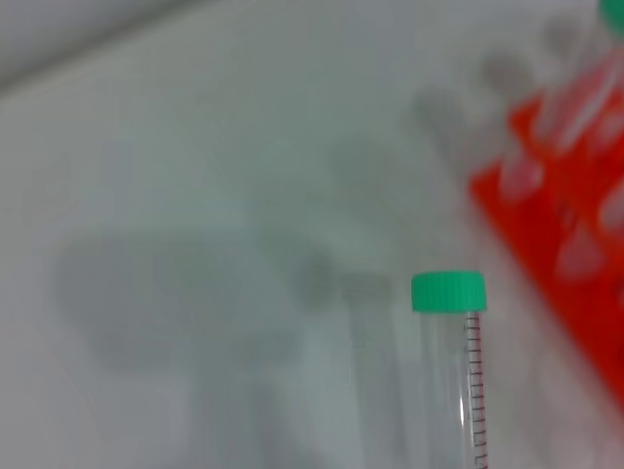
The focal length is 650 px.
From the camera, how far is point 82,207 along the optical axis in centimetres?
26.0

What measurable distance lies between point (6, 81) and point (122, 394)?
15.0 cm

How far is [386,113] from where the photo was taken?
0.289m

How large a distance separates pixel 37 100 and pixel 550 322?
0.229 m

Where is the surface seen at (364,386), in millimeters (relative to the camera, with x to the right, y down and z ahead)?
(19, 56, 242)

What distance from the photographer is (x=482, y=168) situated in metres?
0.281

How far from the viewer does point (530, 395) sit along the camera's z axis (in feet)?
0.805

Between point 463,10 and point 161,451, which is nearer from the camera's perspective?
point 161,451

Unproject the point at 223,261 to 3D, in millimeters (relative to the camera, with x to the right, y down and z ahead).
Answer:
(-35, 11, 256)

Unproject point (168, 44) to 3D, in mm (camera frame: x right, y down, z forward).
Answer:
(-64, -85, 295)

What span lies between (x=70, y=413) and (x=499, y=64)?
9.18 inches

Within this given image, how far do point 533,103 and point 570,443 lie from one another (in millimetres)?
123

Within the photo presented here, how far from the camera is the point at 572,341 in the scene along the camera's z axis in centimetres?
25.4

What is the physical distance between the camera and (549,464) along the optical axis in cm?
23.7

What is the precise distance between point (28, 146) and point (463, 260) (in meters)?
0.183

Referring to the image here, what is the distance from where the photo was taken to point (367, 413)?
9.38 inches

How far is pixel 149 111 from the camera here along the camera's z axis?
0.280m

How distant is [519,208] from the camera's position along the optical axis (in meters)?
0.262

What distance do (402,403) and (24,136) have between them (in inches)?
7.32
